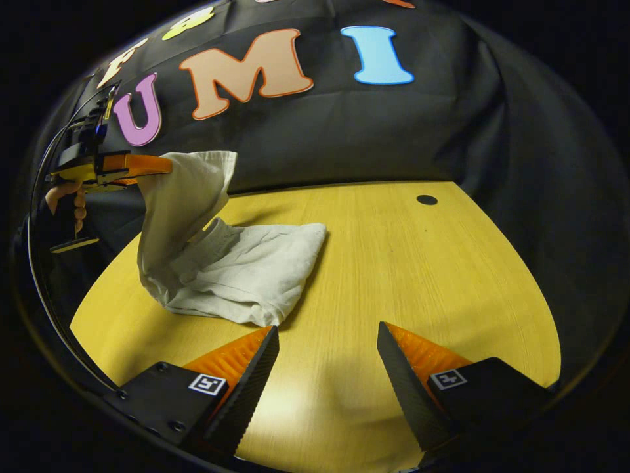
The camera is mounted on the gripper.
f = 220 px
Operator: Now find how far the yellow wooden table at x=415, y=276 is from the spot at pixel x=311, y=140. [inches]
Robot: Straight line: 18.7 in.
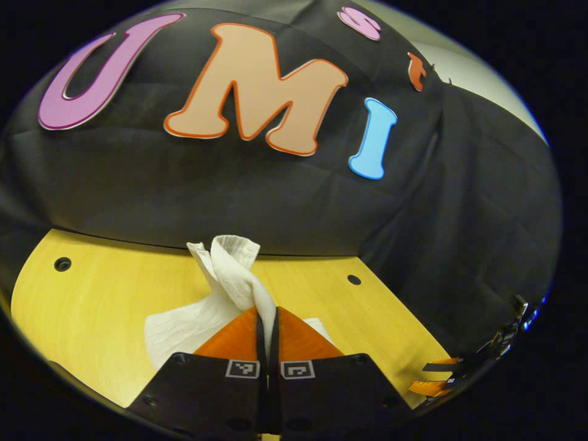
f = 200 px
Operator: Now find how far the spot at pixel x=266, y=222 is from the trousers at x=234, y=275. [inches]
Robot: Straight line: 13.1 in.
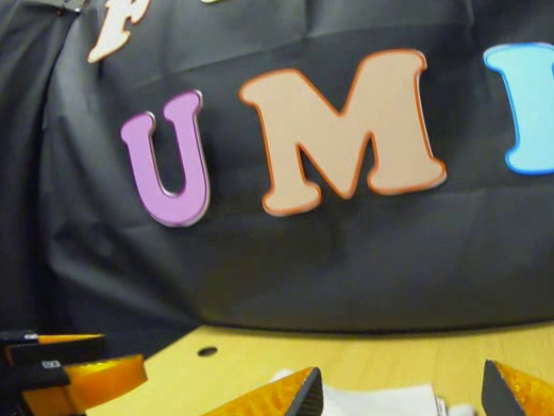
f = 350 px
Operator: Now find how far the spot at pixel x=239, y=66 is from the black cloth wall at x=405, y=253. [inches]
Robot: Straight line: 21.8 in.
